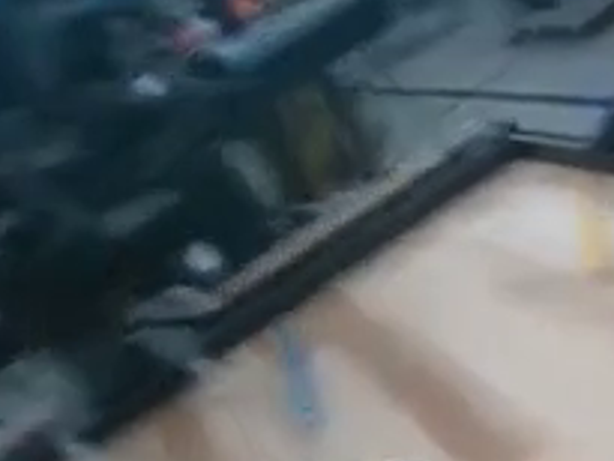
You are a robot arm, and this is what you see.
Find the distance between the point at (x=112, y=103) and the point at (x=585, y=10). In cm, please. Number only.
448.9
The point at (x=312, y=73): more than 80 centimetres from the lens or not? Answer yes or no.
yes
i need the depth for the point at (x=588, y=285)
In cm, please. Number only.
54.2
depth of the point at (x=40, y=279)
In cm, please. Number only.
74.1
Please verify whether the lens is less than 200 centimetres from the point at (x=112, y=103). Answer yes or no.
yes
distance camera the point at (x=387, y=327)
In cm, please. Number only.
65.1
